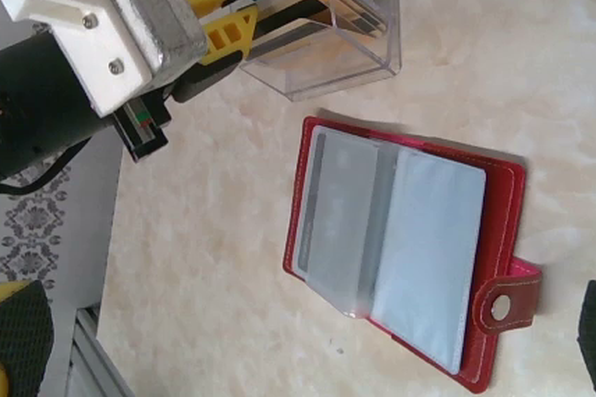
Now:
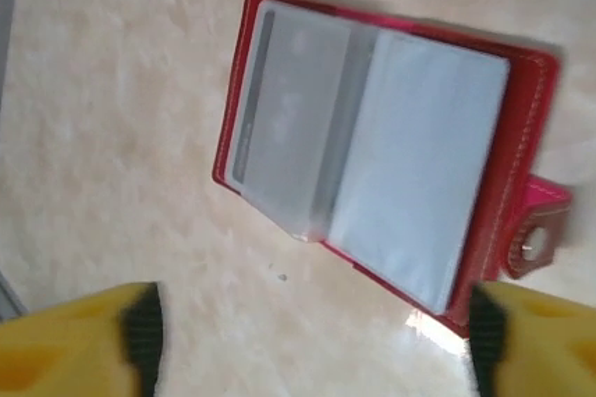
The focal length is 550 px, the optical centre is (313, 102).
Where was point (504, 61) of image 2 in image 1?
[484, 171]
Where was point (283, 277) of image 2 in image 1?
[340, 351]
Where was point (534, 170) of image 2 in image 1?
[516, 253]
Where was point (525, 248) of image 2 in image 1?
[495, 311]
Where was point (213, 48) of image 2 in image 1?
[282, 162]
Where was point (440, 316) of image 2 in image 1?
[456, 376]
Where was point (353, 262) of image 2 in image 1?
[390, 334]
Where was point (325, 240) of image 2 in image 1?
[369, 316]
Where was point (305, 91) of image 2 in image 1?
[349, 196]
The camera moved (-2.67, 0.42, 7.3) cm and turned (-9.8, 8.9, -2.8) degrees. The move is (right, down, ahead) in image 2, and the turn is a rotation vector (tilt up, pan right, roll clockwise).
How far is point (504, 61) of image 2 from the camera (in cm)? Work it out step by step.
In image 1: (484, 171)
Lens distortion: small
With the camera's turn undone = (484, 171) rotated by (9.8, -8.9, 2.8) degrees = (392, 82)
Disparity in x = 392 - 504 = -112 px
Pixels from centre = 392 - 313 = 79 px
Depth = (focal length * move right - pixels from centre * move ahead) / disparity = (550 * (-2.67) - 79 * 7.3) / (-112) = (-1468.5 - 576.7) / (-112) = -2045.2 / (-112) = 18.3 cm
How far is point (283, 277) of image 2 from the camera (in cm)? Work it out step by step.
In image 1: (340, 351)
Lens distortion: small
With the camera's turn undone = (340, 351) rotated by (9.8, -8.9, 2.8) degrees = (246, 245)
Disparity in x = 246 - 283 = -37 px
Pixels from centre = 246 - 313 = -67 px
Depth = (focal length * move right - pixels from centre * move ahead) / disparity = (550 * (-2.67) - (-67) * 7.3) / (-37) = (-1468.5 - (-489.1)) / (-37) = -979.4 / (-37) = 26.5 cm
